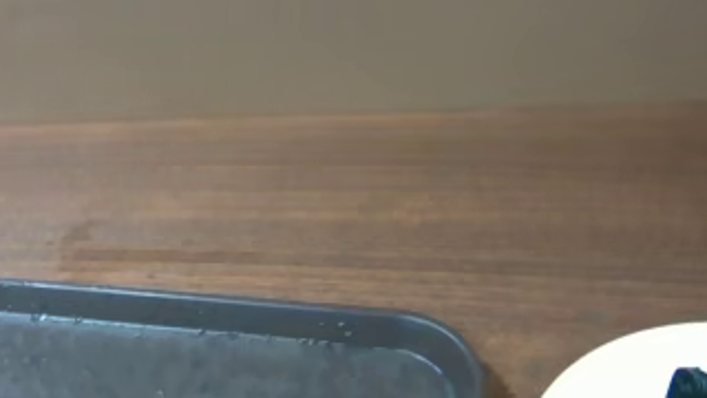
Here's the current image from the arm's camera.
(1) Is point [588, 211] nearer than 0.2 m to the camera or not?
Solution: No.
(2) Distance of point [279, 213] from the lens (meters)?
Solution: 0.503
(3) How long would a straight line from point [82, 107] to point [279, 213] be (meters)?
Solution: 0.289
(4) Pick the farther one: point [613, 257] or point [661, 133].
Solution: point [661, 133]
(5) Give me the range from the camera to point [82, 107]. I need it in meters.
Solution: 0.675
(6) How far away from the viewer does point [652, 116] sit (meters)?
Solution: 0.571
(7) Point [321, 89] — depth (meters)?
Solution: 0.625
